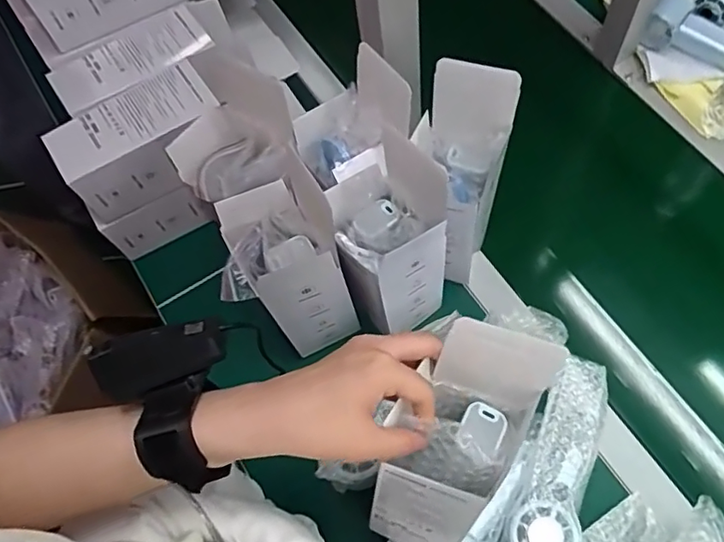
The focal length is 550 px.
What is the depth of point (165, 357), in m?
0.305
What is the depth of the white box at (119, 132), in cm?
57.7
